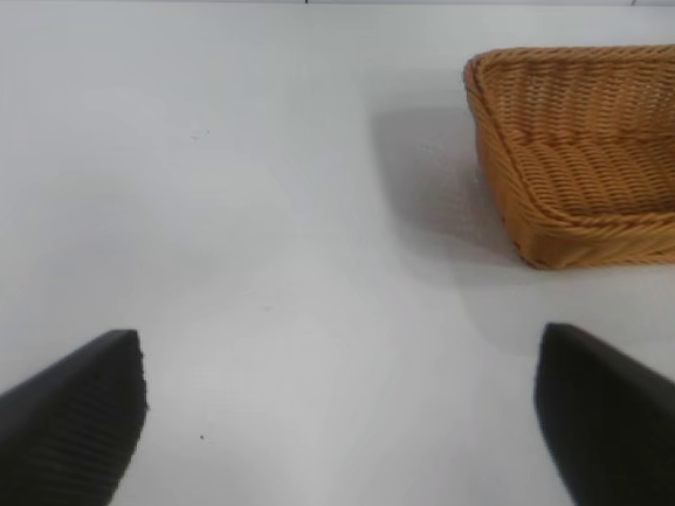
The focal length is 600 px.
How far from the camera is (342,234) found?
1.553 ft

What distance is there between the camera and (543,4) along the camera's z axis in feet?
2.288

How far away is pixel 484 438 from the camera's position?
0.378 metres

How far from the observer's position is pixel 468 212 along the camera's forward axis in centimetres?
49.4

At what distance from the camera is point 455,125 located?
1.835ft

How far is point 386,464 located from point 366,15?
19.24 inches

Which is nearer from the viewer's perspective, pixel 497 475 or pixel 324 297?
pixel 497 475

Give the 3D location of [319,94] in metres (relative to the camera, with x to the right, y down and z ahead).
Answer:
(-0.017, -0.152, 0.577)

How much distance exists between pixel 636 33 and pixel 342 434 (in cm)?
57.2

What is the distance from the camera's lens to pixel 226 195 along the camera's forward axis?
1.610 feet

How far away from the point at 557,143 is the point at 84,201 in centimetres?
40.0

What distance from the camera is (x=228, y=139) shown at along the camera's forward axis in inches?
20.91

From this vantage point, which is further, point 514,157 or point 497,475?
point 514,157

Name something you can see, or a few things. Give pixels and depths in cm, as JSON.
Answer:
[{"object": "basket", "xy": [598, 153], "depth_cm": 52.6}]

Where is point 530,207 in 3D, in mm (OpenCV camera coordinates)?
(121, -29, 376)

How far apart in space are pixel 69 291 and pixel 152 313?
0.062m

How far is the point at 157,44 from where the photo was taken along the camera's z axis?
60.7 cm

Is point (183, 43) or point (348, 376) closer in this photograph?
point (348, 376)
